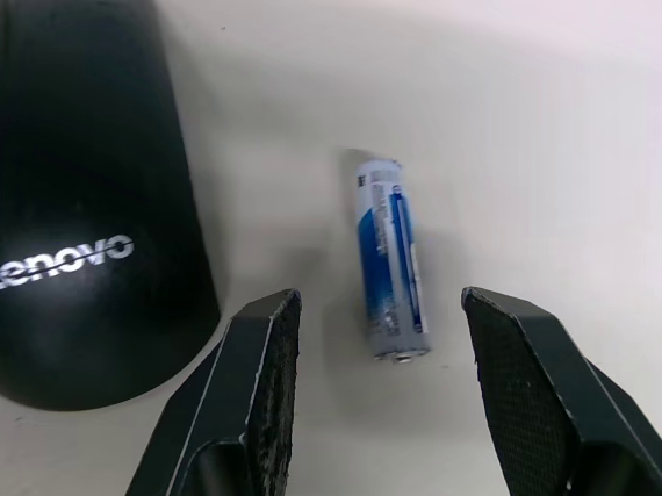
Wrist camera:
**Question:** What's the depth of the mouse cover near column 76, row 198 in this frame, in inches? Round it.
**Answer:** 4 in.

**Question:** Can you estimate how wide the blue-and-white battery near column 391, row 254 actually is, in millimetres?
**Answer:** 14 mm.

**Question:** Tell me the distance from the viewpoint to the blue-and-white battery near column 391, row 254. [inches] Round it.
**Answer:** 5 in.

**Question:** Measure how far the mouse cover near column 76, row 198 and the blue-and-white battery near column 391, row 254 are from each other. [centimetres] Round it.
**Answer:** 7 cm.

